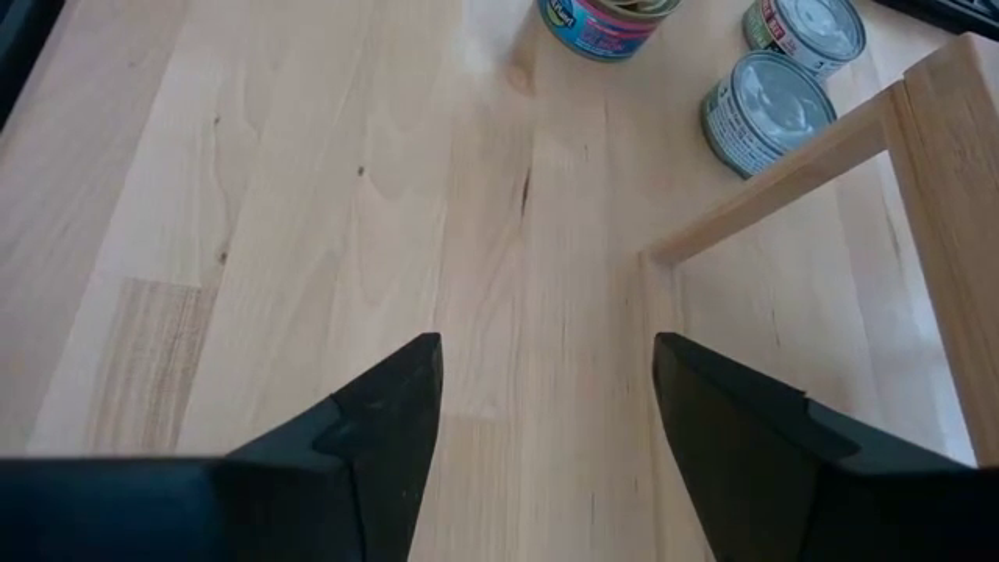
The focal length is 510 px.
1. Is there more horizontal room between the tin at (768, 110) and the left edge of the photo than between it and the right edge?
yes
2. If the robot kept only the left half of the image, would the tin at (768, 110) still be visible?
no
